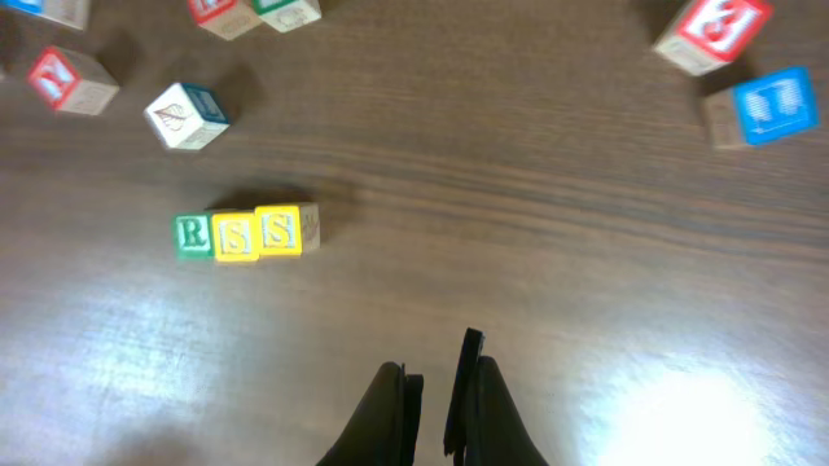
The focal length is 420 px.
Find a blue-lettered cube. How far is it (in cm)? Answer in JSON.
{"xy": [764, 110], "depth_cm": 20.5}
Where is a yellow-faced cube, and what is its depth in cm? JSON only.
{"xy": [237, 237], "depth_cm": 26.9}
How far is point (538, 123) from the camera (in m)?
0.26
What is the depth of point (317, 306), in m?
0.30
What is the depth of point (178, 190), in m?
0.31
